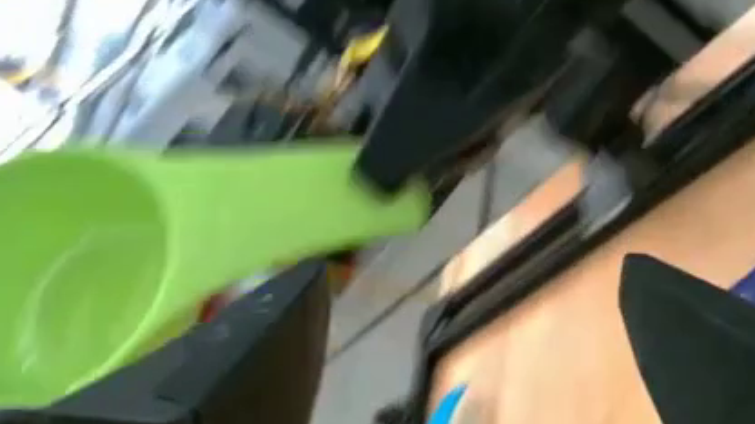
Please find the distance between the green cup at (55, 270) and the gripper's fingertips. 5.2 in.
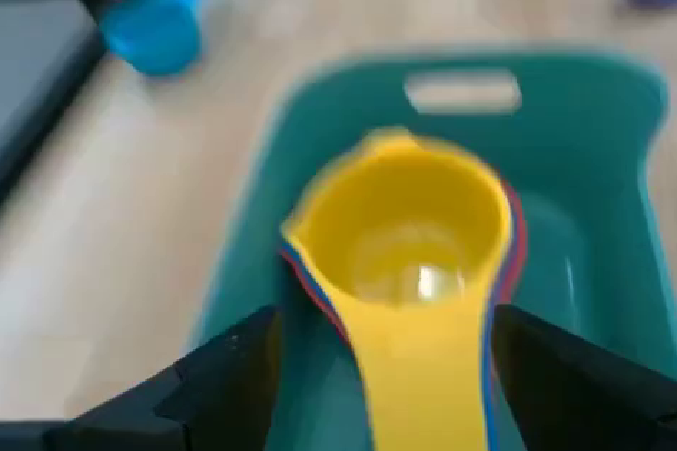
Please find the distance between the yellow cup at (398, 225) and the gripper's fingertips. 4.0 in.
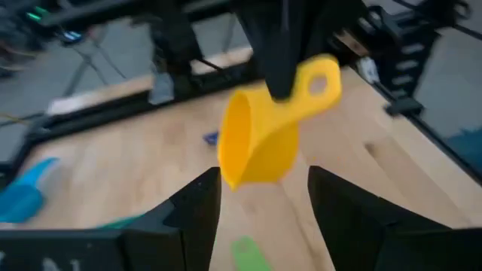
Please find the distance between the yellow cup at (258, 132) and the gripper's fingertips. 1.8 in.
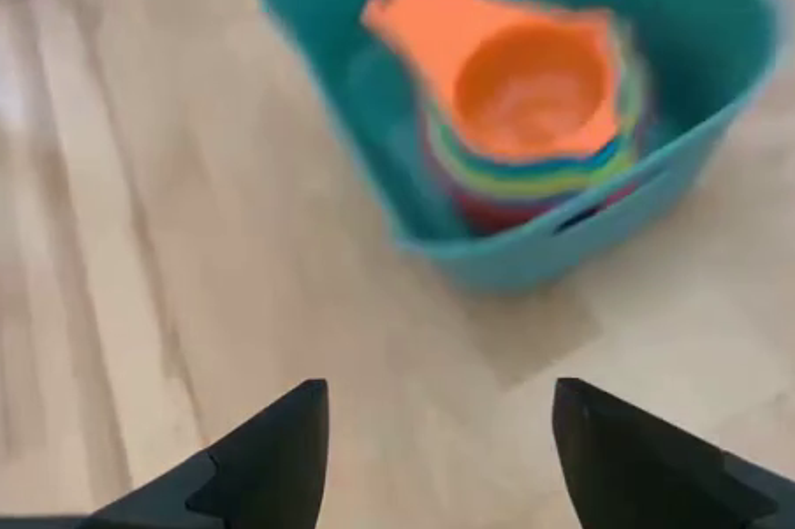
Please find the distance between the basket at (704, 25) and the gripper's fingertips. 7.3 in.
